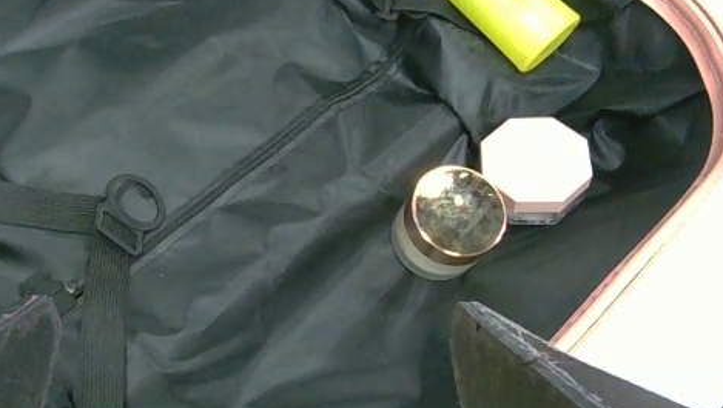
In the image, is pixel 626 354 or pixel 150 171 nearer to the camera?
pixel 150 171

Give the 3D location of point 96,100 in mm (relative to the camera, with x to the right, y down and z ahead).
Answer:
(-165, -64, 400)

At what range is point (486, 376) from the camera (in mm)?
126

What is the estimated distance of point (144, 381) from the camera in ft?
1.11

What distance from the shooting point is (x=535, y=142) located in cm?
43.4

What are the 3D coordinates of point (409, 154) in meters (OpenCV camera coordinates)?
(0.028, -0.031, 0.431)

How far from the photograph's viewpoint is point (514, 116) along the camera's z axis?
1.460 ft

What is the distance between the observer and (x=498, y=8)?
0.43 m

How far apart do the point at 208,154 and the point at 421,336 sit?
0.17 m

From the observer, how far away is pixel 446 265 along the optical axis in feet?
1.29

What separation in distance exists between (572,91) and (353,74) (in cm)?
14.3

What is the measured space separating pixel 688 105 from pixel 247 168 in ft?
0.85

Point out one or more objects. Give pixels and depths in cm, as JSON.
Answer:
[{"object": "octagonal pale jar", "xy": [535, 165], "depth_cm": 42.6}, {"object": "gold-lidded jar", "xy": [455, 214], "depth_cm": 38.8}]

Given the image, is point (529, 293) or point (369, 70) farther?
point (369, 70)

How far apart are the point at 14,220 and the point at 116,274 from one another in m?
0.06

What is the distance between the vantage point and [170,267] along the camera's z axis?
1.229 feet

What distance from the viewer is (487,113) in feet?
1.45
